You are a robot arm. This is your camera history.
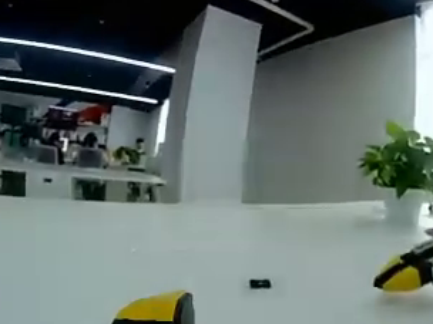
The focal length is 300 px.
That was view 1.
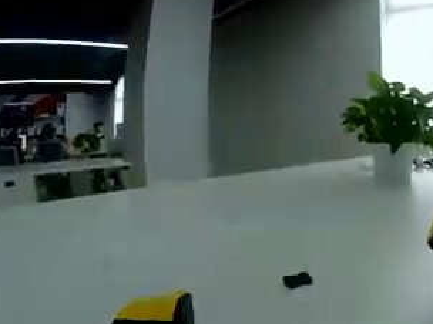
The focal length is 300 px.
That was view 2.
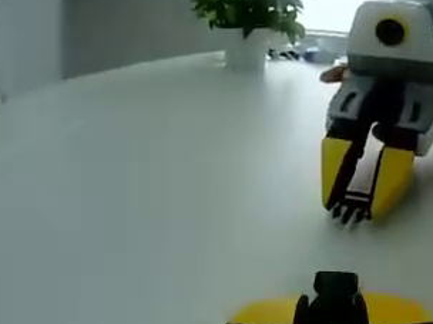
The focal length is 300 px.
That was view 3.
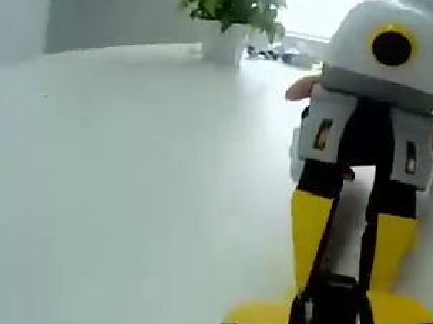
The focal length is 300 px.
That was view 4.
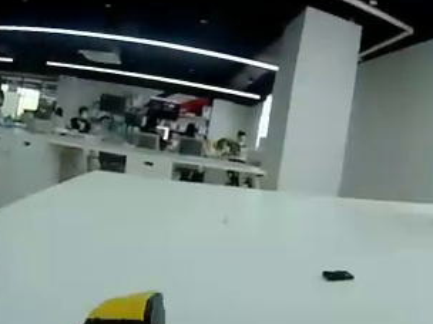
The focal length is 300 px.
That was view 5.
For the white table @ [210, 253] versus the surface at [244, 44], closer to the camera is the white table @ [210, 253].
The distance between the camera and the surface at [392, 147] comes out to 3.02 m.
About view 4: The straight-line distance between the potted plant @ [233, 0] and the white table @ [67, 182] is 0.77 m.
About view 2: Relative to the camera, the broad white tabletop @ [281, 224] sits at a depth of 0.53 m.
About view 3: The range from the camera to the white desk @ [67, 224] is 0.20 m.
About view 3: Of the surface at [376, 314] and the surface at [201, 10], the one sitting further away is the surface at [201, 10].
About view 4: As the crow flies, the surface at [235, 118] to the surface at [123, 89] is 0.23 m.
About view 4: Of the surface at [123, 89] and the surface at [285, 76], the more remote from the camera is the surface at [285, 76].
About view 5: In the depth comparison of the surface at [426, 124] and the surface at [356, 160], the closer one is the surface at [426, 124].
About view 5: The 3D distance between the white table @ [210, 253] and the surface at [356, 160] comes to 3.79 m.
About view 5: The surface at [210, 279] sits 0.35 m from the camera.
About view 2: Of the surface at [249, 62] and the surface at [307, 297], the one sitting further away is the surface at [249, 62].
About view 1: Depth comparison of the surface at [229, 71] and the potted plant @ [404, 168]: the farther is the surface at [229, 71].
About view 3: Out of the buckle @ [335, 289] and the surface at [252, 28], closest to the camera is the buckle @ [335, 289].
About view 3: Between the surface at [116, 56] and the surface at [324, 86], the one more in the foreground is the surface at [324, 86].
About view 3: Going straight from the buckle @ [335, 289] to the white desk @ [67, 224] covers 0.18 m.
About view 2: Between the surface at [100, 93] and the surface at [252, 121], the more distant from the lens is the surface at [100, 93].
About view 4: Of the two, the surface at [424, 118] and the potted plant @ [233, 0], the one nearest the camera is the surface at [424, 118].
